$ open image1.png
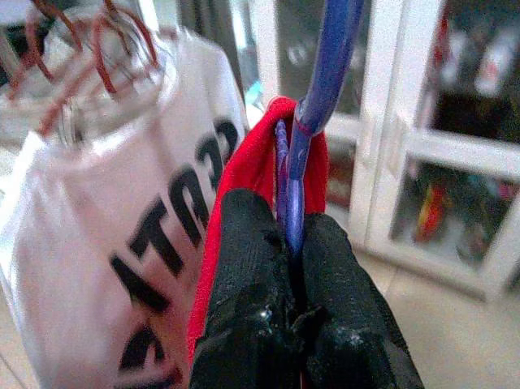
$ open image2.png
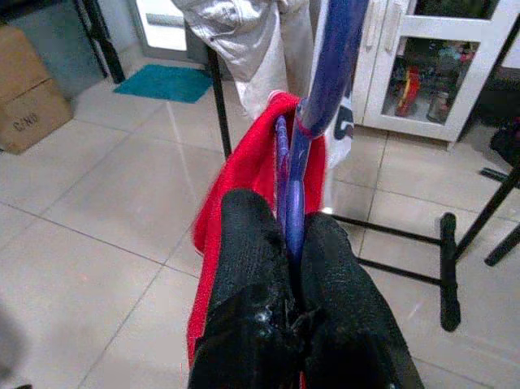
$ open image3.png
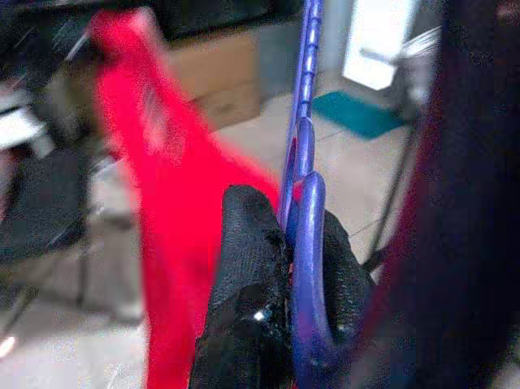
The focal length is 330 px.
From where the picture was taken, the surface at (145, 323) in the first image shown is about 31 cm away.
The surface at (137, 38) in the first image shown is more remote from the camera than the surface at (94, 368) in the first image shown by 12 cm.
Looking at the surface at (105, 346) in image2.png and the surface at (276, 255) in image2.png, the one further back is the surface at (105, 346) in image2.png.
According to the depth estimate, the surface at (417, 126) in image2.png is 119 cm from the camera.
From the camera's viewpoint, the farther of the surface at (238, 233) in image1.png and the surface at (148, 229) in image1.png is the surface at (148, 229) in image1.png.
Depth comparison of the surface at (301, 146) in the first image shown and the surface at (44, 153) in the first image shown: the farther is the surface at (44, 153) in the first image shown.
